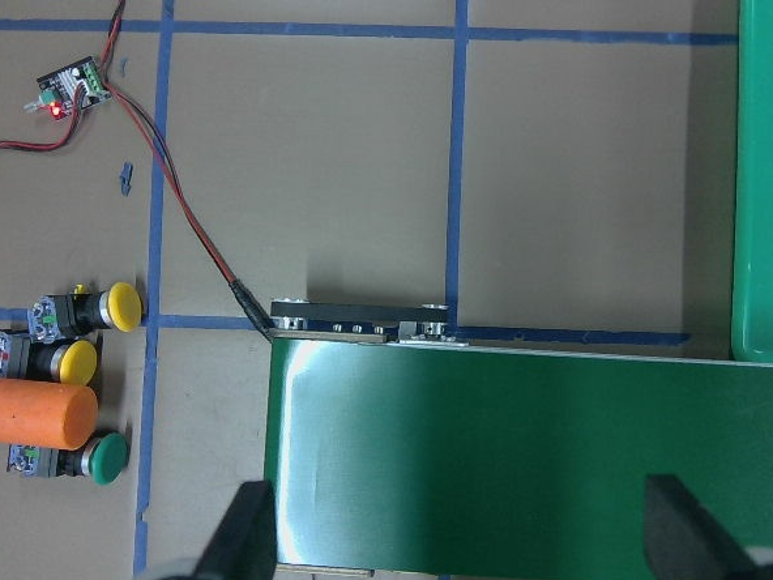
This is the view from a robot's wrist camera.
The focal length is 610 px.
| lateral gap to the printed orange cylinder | 11.0 inches to the left |
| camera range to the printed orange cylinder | 16.7 inches |
